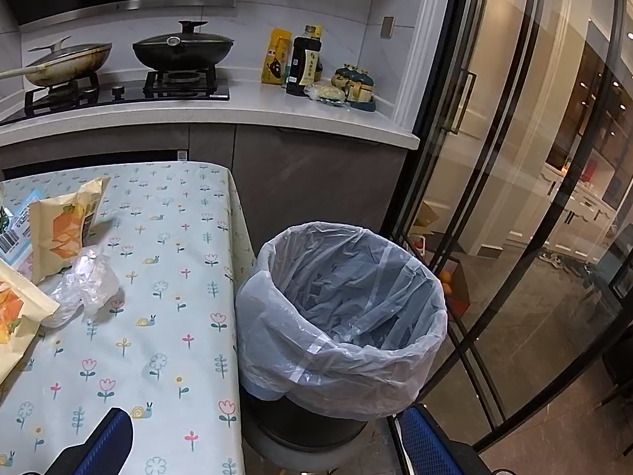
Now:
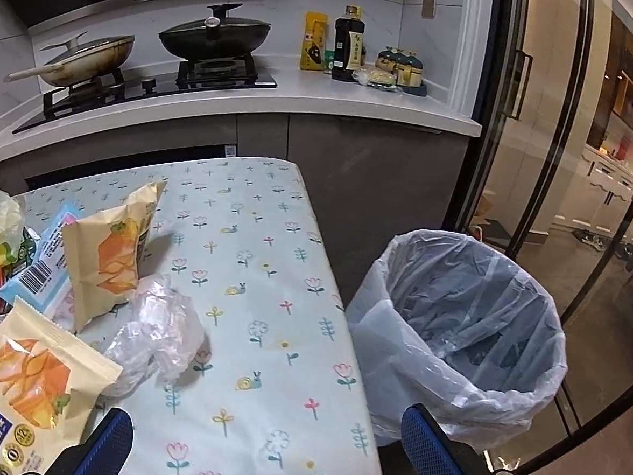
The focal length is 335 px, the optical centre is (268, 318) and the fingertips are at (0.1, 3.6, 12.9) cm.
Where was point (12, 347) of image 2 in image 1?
out of view
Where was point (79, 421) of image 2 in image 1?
[24, 340]
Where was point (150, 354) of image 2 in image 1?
[79, 297]
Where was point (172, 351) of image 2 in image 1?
[93, 292]
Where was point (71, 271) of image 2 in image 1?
[33, 239]
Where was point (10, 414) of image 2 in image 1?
out of view
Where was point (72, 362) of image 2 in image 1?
[26, 298]
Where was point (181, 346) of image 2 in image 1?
[99, 288]
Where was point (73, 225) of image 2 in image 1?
[37, 203]
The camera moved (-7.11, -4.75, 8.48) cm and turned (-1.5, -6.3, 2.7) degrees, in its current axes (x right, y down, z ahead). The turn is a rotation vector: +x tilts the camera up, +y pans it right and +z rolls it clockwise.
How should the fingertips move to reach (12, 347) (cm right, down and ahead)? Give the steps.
In image 1: out of view, so can't triangulate
Estimated depth ≈ 18.5 cm
Right of the camera ≈ -18.2 cm
Down from the camera ≈ 2.1 cm
Offset = (right, down, depth) - fingertips = (-18.2, 2.1, 18.5) - (0.1, 3.6, 12.9) = (-18.3, -1.5, 5.6) cm
Would the fingertips close on that exact spot? no
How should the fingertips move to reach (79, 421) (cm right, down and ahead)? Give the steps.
In image 1: (24, 340)
Lens distortion: too large to triangulate
Estimated depth ≈ 20.1 cm
Right of the camera ≈ -13.3 cm
Down from the camera ≈ 7.3 cm
Offset = (right, down, depth) - fingertips = (-13.3, 7.3, 20.1) - (0.1, 3.6, 12.9) = (-13.4, 3.7, 7.2) cm
Would the fingertips close on that exact spot? no
